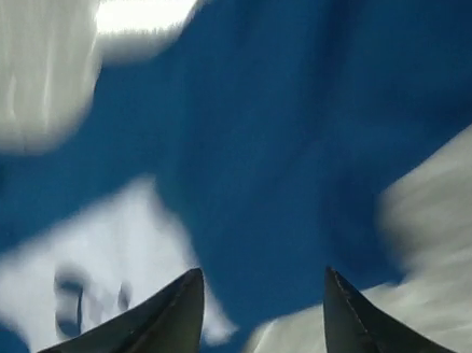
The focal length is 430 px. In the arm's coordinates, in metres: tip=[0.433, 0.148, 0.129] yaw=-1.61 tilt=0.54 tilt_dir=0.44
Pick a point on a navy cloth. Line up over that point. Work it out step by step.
Navy cloth: at (305, 90)
Spot straight below the gripper: (316, 193)
Gap right in the picture ≈ -0.006 m
Gap up in the picture ≈ 0.054 m
Picture right, in the arm's axes = (cos(yaw), sin(yaw)) = (cos(-1.61), sin(-1.61)) = (-0.039, -0.999)
Picture up, in the arm's axes = (-sin(yaw), cos(yaw)) = (0.999, -0.039)
Move = gap right × picture right + gap up × picture up = -0.006 × (-0.039, -0.999) + 0.054 × (0.999, -0.039) = (0.054, 0.004) m
Target = tip + move = (0.433, 0.148) + (0.054, 0.004) = (0.487, 0.152) m
Length of the move = √(0.054² + 0.004²) = 0.054 m
Lined up already (within 0.02 m)? 0.054 ≥ 0.02, so no
